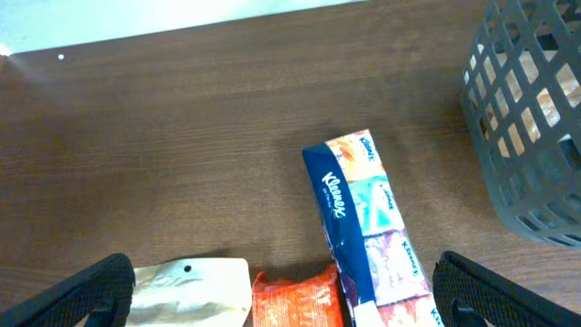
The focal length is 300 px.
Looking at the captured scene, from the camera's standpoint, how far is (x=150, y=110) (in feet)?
1.407

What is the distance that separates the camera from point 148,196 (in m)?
0.371

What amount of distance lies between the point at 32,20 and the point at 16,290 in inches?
15.92

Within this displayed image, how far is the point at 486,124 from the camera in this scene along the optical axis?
301 mm

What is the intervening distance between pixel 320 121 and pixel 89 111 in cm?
34.7

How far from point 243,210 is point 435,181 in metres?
0.219

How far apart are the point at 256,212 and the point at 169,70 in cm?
27.3

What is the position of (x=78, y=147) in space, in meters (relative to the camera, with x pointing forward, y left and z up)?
(0.419, 0.300, 0.022)

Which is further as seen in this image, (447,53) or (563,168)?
(447,53)

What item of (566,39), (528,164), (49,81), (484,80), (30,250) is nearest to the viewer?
(566,39)

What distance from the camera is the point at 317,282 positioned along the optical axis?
270 millimetres

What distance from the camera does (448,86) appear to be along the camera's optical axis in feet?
1.234

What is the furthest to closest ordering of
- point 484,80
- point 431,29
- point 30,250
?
point 431,29
point 30,250
point 484,80

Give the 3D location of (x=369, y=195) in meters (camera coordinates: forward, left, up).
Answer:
(0.270, -0.072, -0.029)

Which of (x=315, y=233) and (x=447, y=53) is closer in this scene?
(x=315, y=233)

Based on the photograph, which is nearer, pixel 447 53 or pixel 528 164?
pixel 528 164

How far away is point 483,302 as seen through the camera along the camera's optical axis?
7.6cm

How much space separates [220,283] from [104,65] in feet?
1.335

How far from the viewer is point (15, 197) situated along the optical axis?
0.399 m

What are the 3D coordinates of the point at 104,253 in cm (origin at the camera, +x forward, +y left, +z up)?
(34.8, 21.8, -10.6)

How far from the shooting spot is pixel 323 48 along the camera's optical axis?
43.2cm

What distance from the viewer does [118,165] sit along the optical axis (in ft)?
1.302

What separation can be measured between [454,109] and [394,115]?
0.236ft
